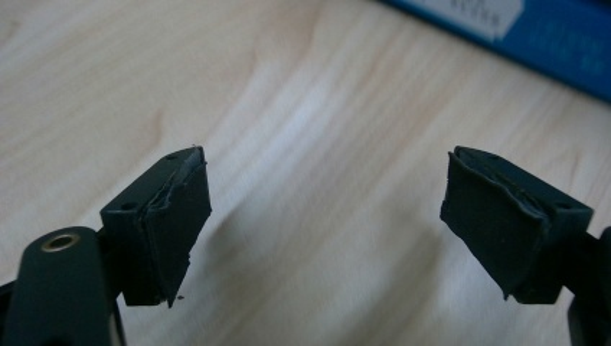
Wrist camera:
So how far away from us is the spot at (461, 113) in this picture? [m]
0.127m
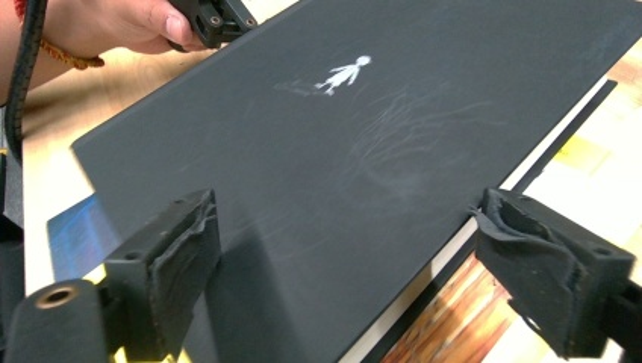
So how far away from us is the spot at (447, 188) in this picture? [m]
0.103m
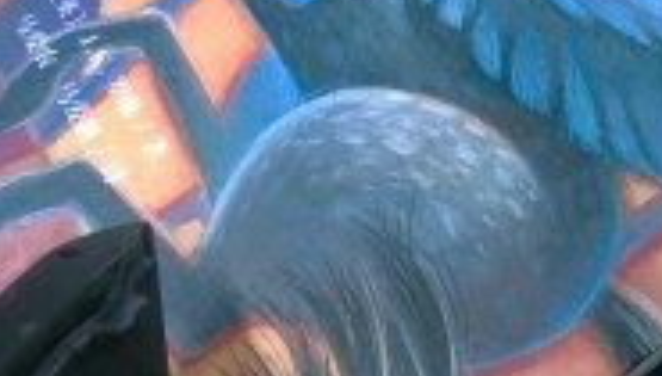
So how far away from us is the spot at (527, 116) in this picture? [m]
0.105m
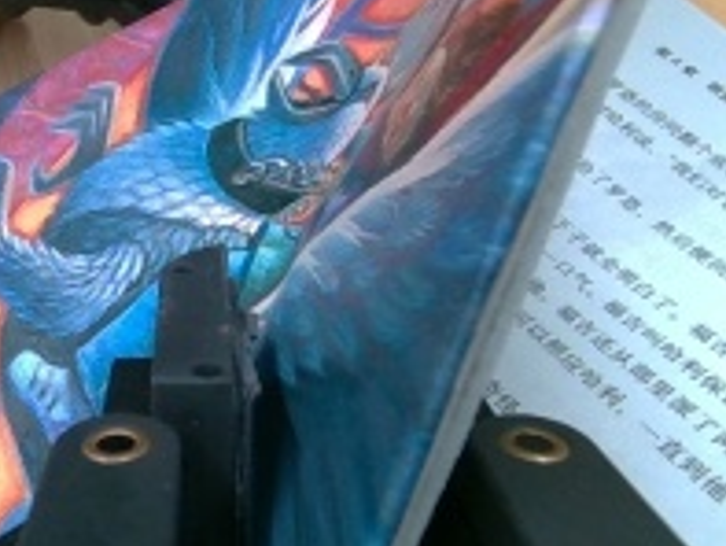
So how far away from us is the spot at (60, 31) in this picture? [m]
0.285m
